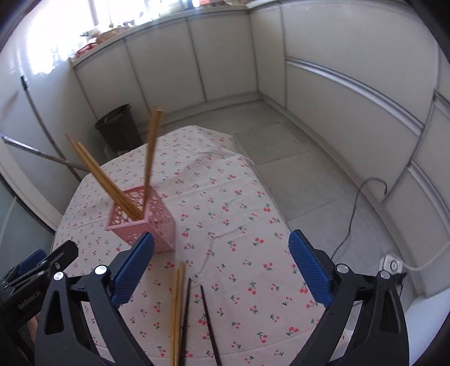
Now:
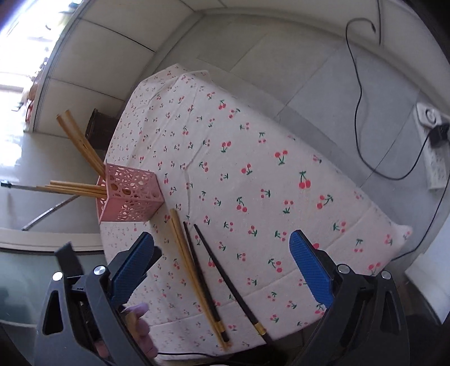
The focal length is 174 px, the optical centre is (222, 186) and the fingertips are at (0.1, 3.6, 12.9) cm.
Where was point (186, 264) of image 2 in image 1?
[174, 313]
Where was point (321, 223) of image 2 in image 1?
[305, 317]
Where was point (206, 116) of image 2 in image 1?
[250, 209]
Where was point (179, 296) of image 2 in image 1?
[142, 334]
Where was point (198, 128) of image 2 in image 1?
[239, 214]
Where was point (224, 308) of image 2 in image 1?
[194, 360]
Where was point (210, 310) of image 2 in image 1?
[178, 357]
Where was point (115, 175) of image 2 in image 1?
[154, 202]
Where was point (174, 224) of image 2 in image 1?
[179, 275]
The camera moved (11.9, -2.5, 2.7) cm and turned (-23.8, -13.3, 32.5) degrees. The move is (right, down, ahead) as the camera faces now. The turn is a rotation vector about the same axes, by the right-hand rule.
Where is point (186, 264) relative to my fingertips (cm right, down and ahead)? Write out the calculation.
Same point in image 1: (174, 313)
Lens distortion: too large to triangulate
Depth ≈ 23.2 cm
Right of the camera ≈ -5.2 cm
Down from the camera ≈ 11.4 cm
Offset = (right, down, depth) − fingertips = (-5.2, 11.4, 23.2) − (0.1, 3.6, 12.9) = (-5.3, 7.8, 10.3) cm
Is that point where the fingertips would close? no
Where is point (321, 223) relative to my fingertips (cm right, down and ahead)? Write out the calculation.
Same point in image 1: (305, 317)
Lens distortion: too large to triangulate
Depth ≈ 14.3 cm
Right of the camera ≈ 9.4 cm
Down from the camera ≈ 3.5 cm
Offset = (right, down, depth) − fingertips = (9.4, 3.5, 14.3) − (0.1, 3.6, 12.9) = (9.3, -0.1, 1.4) cm
Is that point where the fingertips would close? no
